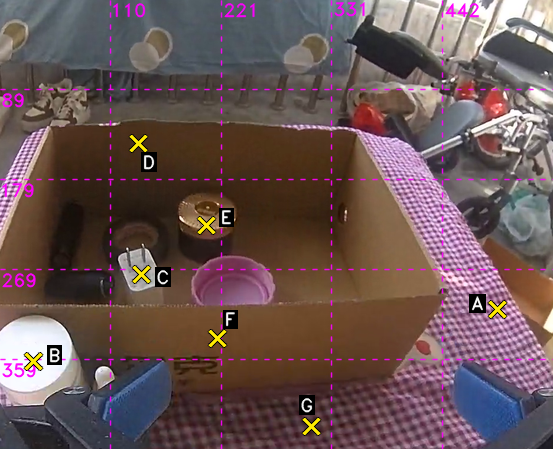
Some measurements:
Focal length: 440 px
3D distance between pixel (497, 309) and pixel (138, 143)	15 inches
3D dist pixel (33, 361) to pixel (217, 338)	4 inches
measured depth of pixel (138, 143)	15 inches
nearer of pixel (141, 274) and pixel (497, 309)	Pixel (141, 274)
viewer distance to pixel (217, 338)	10 inches
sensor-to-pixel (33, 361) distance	8 inches
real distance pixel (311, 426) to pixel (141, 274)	7 inches
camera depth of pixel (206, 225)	15 inches
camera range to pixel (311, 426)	12 inches
